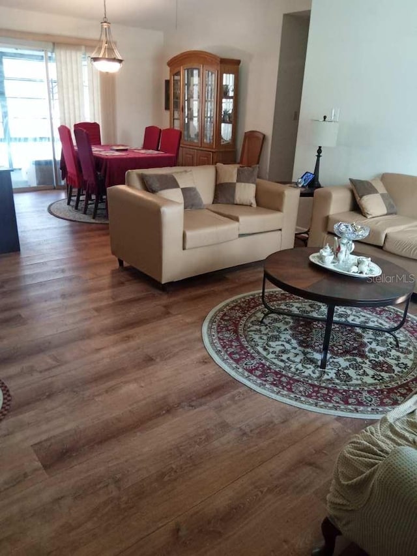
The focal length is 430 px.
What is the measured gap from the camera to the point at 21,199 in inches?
247

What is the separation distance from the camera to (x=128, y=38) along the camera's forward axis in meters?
7.22

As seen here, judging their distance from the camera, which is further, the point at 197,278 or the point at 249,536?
the point at 197,278

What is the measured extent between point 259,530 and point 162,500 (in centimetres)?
36

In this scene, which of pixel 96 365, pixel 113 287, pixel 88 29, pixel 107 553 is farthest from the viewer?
pixel 88 29

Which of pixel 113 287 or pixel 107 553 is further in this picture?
pixel 113 287

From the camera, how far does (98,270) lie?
3725 millimetres

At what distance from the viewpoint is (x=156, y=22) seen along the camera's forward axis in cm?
689

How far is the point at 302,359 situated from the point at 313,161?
2910mm

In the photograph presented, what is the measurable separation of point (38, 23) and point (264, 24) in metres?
3.37

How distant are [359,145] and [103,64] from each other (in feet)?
10.3

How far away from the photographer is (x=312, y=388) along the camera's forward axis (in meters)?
2.25

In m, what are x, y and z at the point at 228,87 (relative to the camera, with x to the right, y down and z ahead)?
(0.28, -2.72, 6.12)

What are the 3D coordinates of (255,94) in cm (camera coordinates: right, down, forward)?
(64, -253, 593)

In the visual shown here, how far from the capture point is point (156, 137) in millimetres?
6496

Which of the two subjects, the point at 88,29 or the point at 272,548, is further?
the point at 88,29

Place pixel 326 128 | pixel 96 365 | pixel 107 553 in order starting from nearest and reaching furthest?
pixel 107 553 → pixel 96 365 → pixel 326 128

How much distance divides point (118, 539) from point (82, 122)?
6295 mm

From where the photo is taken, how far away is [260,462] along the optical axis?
5.80 ft

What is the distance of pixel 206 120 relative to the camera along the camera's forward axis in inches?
253

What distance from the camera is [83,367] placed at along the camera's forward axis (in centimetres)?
234

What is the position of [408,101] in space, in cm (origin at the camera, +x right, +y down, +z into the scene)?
(179, -159, 386)

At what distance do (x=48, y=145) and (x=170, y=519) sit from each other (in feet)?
22.2
